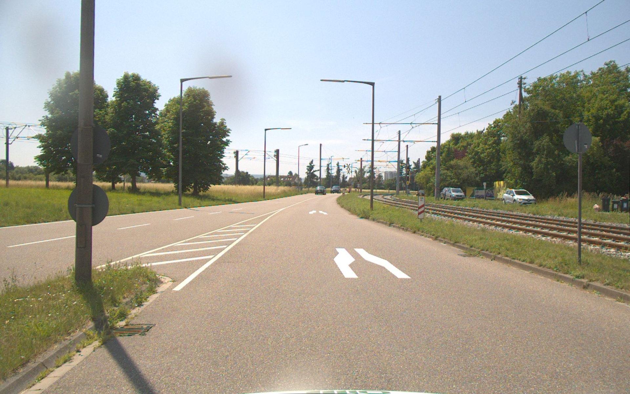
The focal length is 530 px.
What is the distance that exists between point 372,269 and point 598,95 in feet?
157

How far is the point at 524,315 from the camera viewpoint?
687 cm

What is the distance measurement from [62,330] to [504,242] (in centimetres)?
1158

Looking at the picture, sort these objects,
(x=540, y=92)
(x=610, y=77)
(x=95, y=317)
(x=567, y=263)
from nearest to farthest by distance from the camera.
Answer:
(x=95, y=317) → (x=567, y=263) → (x=610, y=77) → (x=540, y=92)

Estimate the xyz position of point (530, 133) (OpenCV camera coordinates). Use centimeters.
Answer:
(1933, -528, 4873)

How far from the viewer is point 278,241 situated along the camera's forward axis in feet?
53.9

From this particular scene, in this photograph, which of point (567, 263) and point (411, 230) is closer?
point (567, 263)

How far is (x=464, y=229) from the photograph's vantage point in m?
19.1

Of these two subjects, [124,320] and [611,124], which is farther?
[611,124]

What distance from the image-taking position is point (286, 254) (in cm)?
1314

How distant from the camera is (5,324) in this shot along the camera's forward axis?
5.33m

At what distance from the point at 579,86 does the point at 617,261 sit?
172ft

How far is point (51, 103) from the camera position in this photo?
51696 millimetres

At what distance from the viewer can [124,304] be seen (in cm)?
666

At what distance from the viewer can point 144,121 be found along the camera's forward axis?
5008cm

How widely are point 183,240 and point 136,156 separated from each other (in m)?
34.0

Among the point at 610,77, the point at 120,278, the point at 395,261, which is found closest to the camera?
the point at 120,278

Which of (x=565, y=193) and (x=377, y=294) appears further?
(x=565, y=193)

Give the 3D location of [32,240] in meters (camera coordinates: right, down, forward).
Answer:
(-7.90, 1.23, 14.56)

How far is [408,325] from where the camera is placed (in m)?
6.21

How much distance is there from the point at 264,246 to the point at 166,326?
870 cm

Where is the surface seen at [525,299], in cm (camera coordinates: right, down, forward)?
(307, 152, 794)

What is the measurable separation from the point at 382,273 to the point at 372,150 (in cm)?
2704
